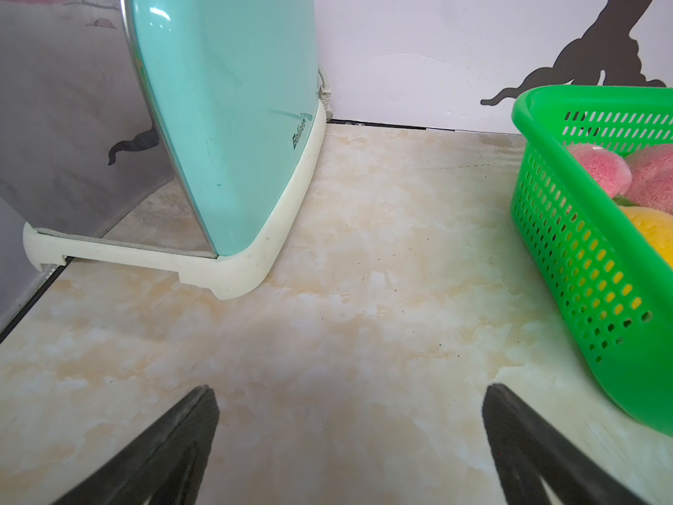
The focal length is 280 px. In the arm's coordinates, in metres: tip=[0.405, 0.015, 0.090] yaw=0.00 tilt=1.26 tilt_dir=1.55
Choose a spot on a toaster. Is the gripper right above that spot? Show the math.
Toaster: pixel (223, 131)
Going straight down, the gripper lands at: (340, 455)
Offset right in the image ≈ -0.062 m
Offset up in the image ≈ 0.106 m
Image right, in the arm's axes = (cos(yaw), sin(yaw)) = (cos(0.00), sin(0.00)) = (1.000, 0.000)
Image up, in the arm's axes = (-sin(yaw), cos(yaw)) = (0.000, 1.000)
Move = offset right · image right + offset up · image up = -0.062 · (1.000, 0.000) + 0.106 · (0.000, 1.000) = (-0.062, 0.106) m
Goal = tip + move = (0.405, 0.015) + (-0.062, 0.106) = (0.343, 0.121) m
Distance to move = √((-0.062)² + 0.106²) = 0.123 m
Lined up (within 0.02 m)? 0.123 ≥ 0.02, so no
